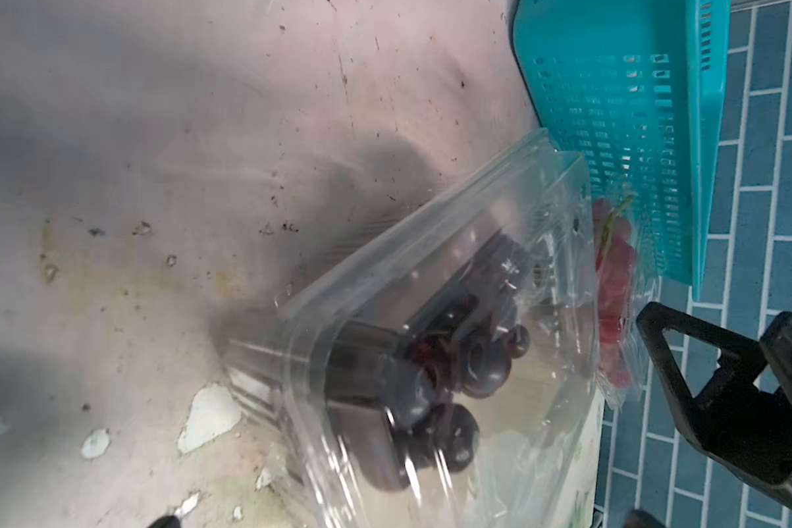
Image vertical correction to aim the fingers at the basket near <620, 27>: Up.
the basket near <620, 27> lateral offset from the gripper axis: Right 11.5cm.
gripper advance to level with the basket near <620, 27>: 20.0cm.
